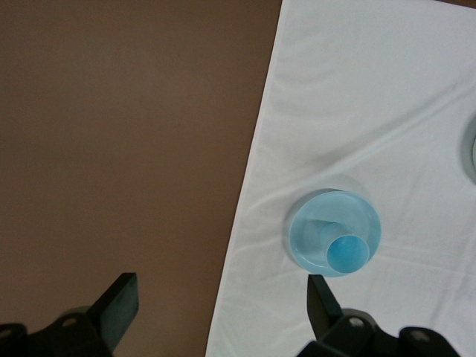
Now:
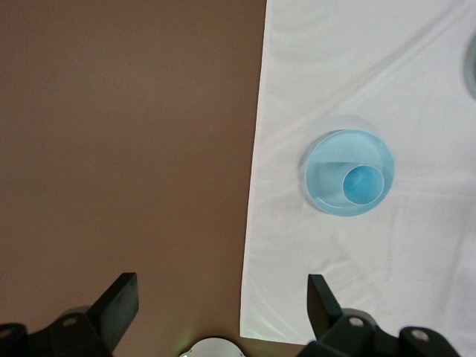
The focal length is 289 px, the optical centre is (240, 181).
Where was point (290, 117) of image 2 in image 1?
[282, 170]
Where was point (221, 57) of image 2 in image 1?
[217, 99]
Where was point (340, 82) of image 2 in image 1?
[337, 141]
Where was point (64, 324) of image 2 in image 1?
on the gripper
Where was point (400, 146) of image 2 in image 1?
[389, 213]
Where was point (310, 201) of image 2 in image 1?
[291, 256]
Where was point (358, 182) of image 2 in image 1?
[343, 246]
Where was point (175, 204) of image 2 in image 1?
[149, 241]
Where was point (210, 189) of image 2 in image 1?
[188, 231]
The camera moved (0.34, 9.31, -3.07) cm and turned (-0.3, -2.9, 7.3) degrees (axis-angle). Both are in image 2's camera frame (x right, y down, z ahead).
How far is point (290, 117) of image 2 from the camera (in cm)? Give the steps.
Same point in image 1: (282, 170)
Lens distortion: small
Without the rotation = (282, 170) rotated by (0.3, 2.9, -7.3) degrees = (295, 162)
Shift in y = 162 − 117 = 45 px
Pixels from centre = 162 − 181 = -19 px
Depth = (focal length × move down − pixels from centre × move ahead) ÷ shift = (289 × 9.31 − (-19) × (-3.07)) ÷ 45 = (2690.59 − 58.33) ÷ 45 = 2632.26 ÷ 45 = 58.5 cm
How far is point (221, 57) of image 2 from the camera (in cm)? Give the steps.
Same point in image 1: (217, 99)
Lens distortion: small
Without the rotation = (217, 99) rotated by (0.3, 2.9, -7.3) degrees = (221, 100)
Shift in y = 100 − 57 = 43 px
Pixels from centre = 100 − 181 = -81 px
Depth = (focal length × move down − pixels from centre × move ahead) ÷ shift = (289 × 9.31 − (-81) × (-3.07)) ÷ 43 = (2690.59 − 248.67) ÷ 43 = 2441.92 ÷ 43 = 56.8 cm
